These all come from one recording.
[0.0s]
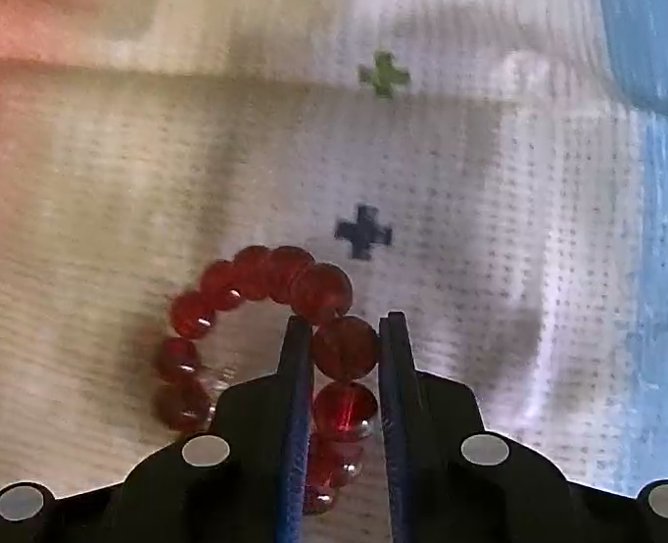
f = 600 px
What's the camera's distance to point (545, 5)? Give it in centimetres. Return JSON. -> {"value_cm": 20.0}
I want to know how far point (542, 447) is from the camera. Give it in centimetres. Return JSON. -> {"value_cm": 15.3}
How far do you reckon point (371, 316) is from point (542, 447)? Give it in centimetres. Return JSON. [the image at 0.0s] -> {"value_cm": 6.0}
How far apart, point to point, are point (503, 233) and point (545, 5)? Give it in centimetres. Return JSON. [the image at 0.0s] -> {"value_cm": 9.8}
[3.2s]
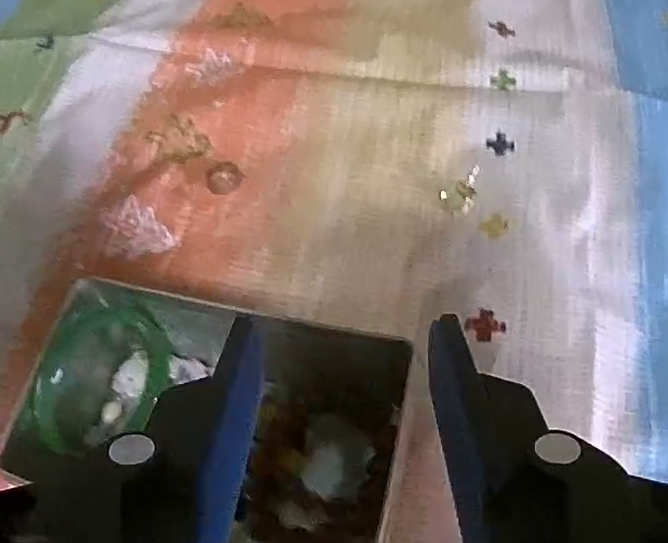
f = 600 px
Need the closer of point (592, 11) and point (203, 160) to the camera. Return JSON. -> {"value": "point (203, 160)"}
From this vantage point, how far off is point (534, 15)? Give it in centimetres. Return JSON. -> {"value_cm": 39.6}
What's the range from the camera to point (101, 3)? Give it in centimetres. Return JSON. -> {"value_cm": 43.6}
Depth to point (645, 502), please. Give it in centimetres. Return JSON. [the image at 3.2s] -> {"value_cm": 7.2}
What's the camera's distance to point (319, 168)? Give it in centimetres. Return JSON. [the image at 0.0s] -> {"value_cm": 17.7}
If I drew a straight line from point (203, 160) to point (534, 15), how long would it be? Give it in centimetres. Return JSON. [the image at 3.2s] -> {"value_cm": 26.0}
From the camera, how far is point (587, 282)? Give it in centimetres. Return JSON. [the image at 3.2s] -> {"value_cm": 28.6}
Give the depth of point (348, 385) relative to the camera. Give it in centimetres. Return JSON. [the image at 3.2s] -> {"value_cm": 24.2}
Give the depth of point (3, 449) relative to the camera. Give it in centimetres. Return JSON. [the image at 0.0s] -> {"value_cm": 15.3}
